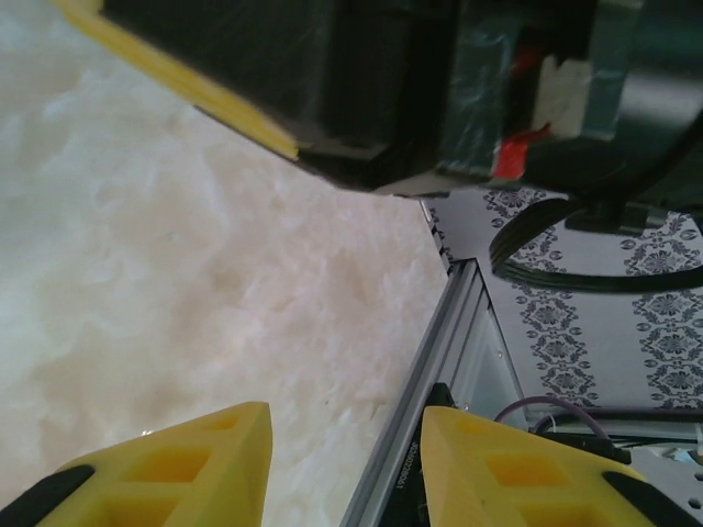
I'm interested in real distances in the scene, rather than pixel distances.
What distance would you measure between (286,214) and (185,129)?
0.269ft

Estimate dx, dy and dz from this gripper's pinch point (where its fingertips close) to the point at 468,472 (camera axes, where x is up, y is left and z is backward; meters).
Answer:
(0.003, -0.018, 0.029)

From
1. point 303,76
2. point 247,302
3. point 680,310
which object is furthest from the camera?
point 680,310

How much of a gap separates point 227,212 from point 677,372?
2.061 ft

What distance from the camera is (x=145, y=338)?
0.19 metres

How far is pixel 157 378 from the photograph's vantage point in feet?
0.63

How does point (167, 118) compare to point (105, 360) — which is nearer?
point (105, 360)

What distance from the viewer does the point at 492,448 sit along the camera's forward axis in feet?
0.23

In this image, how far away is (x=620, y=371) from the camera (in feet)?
1.96

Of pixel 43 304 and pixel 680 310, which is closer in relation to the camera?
pixel 43 304

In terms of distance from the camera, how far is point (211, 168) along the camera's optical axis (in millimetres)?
236

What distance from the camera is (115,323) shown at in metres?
0.18

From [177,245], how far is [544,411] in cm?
62.6

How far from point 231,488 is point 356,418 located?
258 millimetres

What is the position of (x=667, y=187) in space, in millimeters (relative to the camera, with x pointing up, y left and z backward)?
(16, -63, -84)

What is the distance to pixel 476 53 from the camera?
0.06 m

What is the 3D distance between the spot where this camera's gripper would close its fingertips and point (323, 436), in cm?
19.9

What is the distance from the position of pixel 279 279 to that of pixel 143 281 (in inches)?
3.51

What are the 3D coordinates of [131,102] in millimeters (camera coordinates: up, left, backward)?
(77, 100, -202)

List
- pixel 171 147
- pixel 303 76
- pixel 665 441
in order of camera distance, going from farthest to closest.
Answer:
pixel 665 441, pixel 171 147, pixel 303 76

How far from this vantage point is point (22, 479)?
147mm

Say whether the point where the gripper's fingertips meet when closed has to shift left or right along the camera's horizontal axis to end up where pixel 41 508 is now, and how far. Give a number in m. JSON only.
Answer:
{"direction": "left", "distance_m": 0.040}

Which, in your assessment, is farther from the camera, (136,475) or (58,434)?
(58,434)

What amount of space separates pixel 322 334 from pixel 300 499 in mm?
100

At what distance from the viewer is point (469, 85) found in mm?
57

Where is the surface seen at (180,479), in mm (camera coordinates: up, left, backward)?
(-36, 28, -74)

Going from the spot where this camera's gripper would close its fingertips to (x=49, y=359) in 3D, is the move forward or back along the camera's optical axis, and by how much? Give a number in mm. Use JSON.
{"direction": "forward", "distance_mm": 65}
